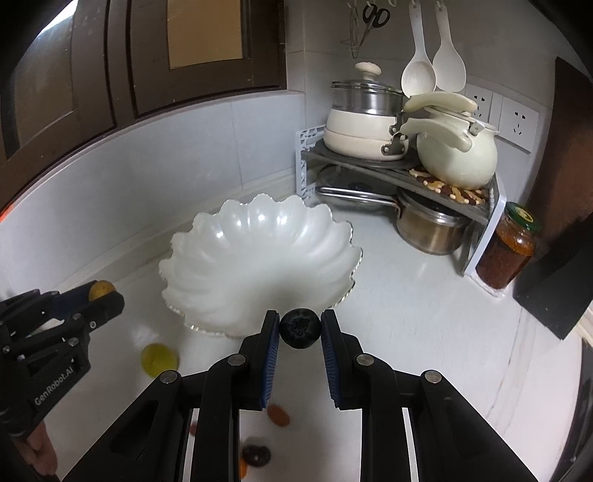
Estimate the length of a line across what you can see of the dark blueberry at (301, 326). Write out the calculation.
Physical span ≈ 2.2 cm
Edges: (285, 343), (315, 313)
Span in the image = √((315 − 285)² + (343 − 313)²) = 42 px
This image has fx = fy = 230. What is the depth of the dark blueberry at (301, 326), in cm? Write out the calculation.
Distance from the camera = focal length × physical span / span in the image = 230 × 2.2 / 42 = 12.0 cm
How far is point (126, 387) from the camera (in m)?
0.20
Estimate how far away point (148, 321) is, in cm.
28.5
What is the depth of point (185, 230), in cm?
41.0
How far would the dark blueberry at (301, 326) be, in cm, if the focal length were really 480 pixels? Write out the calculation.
Distance from the camera = focal length × physical span / span in the image = 480 × 2.2 / 42 = 25.1 cm
